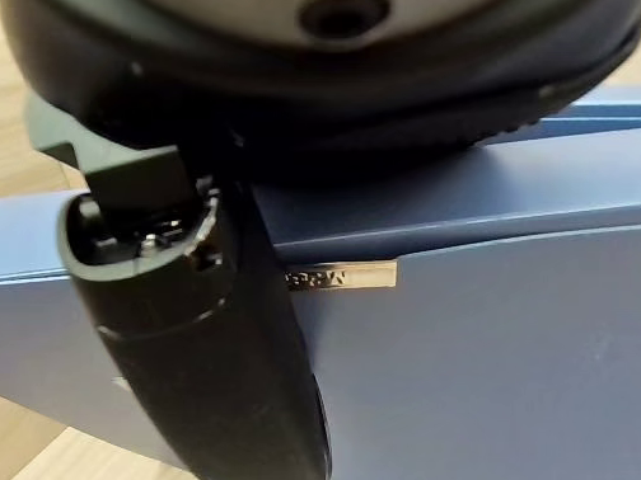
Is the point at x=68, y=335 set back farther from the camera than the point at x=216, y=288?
Yep
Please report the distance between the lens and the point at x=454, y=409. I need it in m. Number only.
0.110
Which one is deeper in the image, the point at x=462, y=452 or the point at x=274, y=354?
point at x=462, y=452
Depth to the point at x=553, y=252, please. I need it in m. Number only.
0.086
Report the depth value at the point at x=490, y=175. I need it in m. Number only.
0.089
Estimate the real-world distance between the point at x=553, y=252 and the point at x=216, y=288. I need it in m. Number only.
0.071
